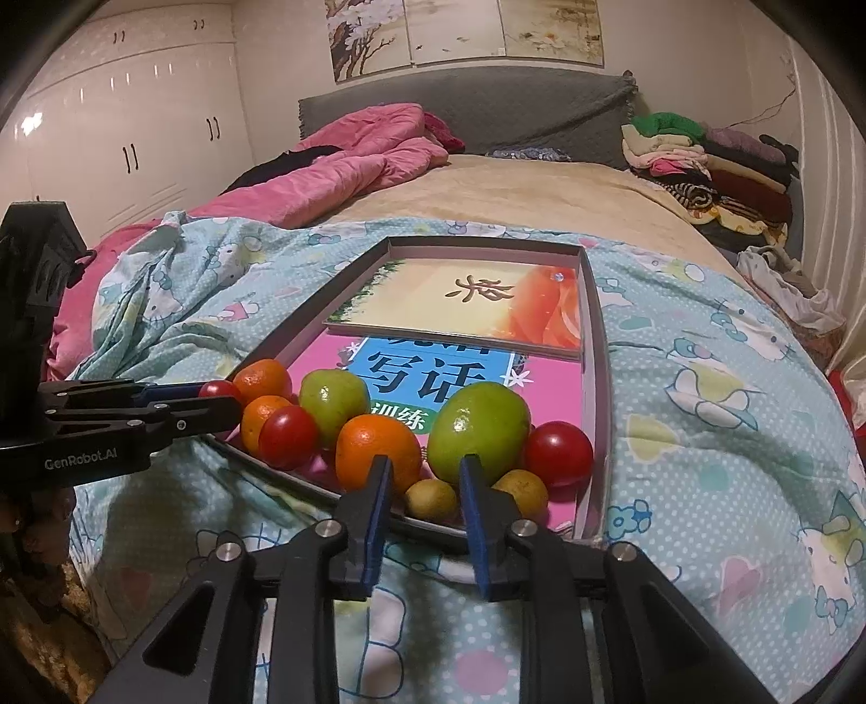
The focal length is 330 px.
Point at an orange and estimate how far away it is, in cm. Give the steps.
Location: (368, 436)
Opposite edges: (335, 450), (421, 457)
Size in the image = sqrt((421 - 335)^2 + (457 - 450)^2) = 86 px
Physical size: about 3.8 cm
Depth = focal length * physical size / size in the image = 330 * 3.8 / 86 = 14.6 cm
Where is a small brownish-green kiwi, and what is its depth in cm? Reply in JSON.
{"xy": [527, 490], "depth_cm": 12.3}
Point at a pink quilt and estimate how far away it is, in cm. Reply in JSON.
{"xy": [386, 145], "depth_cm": 120.9}
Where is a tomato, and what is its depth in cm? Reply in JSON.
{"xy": [557, 450], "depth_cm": 13.2}
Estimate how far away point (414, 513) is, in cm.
12.7
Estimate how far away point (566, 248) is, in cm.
30.5
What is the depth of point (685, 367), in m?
0.17
